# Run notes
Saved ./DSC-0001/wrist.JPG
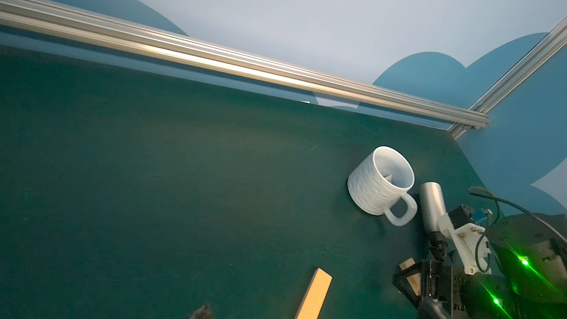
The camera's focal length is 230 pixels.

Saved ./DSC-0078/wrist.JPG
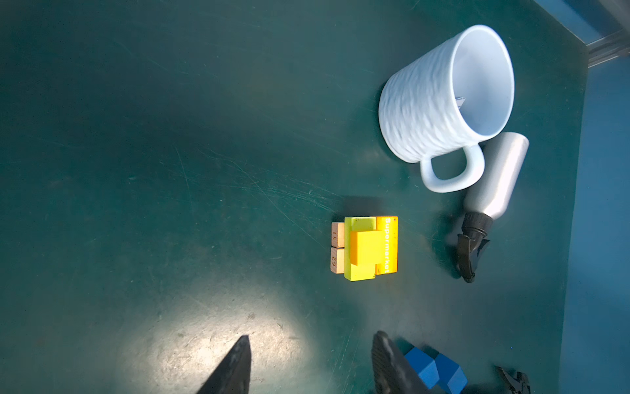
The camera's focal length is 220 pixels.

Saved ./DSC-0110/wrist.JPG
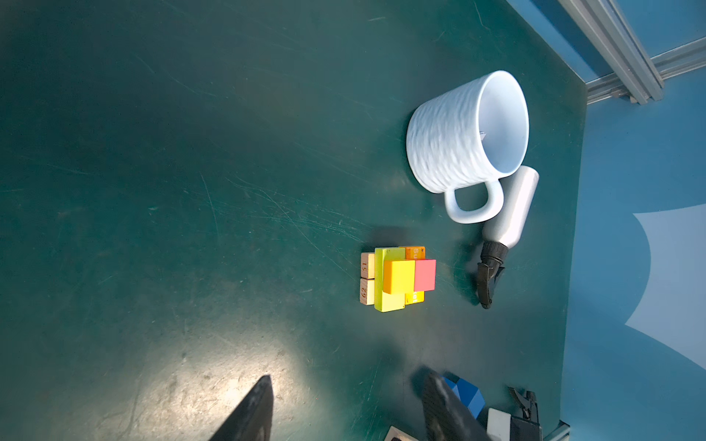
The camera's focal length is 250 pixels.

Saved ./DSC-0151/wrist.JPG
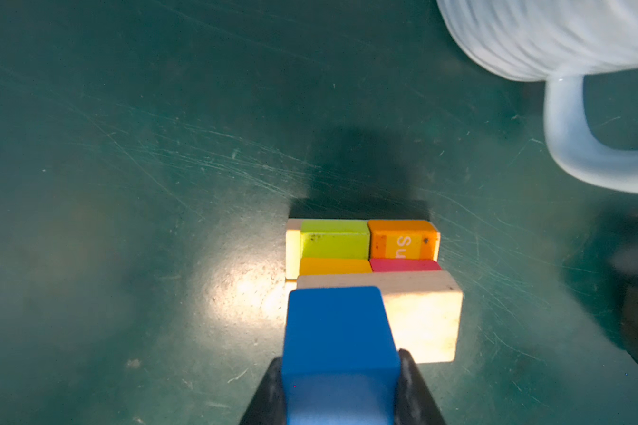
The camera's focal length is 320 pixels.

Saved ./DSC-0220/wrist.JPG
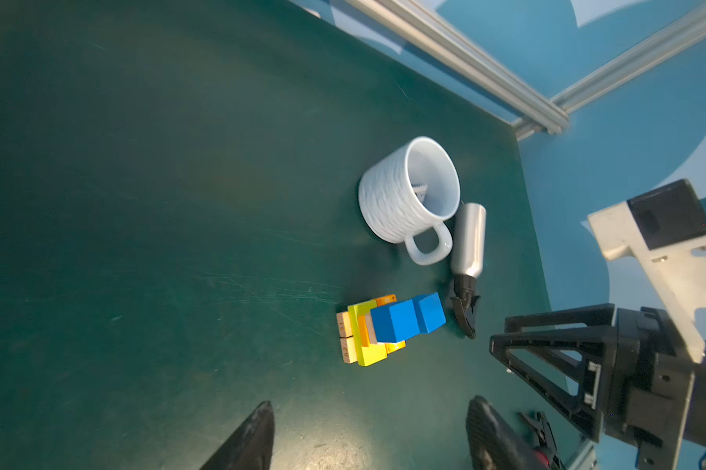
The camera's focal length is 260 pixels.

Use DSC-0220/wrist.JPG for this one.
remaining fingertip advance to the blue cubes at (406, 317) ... 12.8 cm
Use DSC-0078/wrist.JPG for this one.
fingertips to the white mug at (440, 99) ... right: 11.4 cm, up: 8.7 cm, forward: 14.9 cm
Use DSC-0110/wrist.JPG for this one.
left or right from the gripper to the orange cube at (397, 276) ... right
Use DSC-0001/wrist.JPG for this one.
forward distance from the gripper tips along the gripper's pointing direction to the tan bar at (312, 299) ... 15.0 cm
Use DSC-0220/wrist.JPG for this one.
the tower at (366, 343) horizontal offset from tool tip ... left: 0.2 cm
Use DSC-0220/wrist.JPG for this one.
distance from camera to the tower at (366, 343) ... 26.3 cm
